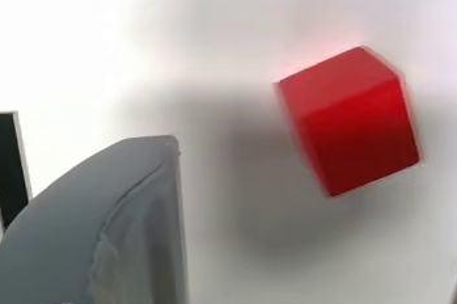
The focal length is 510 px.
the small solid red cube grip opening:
1.6 inches
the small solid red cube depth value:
7.3 inches
